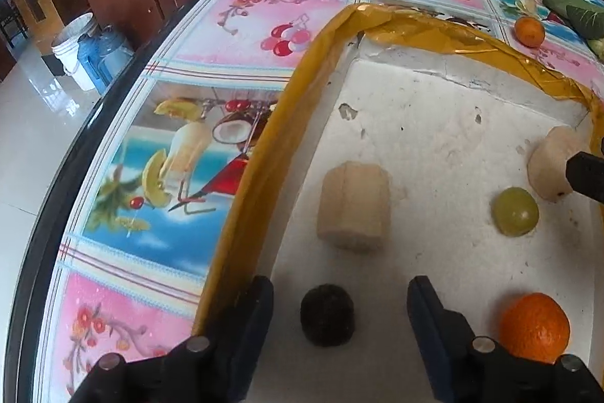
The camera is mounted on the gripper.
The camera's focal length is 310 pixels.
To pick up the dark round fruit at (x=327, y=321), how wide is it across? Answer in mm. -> roughly 21mm
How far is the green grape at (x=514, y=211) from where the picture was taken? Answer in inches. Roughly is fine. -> roughly 5in
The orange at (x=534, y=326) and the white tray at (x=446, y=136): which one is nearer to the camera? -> the orange
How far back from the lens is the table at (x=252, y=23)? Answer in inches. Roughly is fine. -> roughly 9in
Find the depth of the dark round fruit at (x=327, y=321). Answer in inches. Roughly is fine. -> roughly 4in
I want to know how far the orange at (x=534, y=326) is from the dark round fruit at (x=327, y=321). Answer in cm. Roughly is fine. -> roughly 8cm
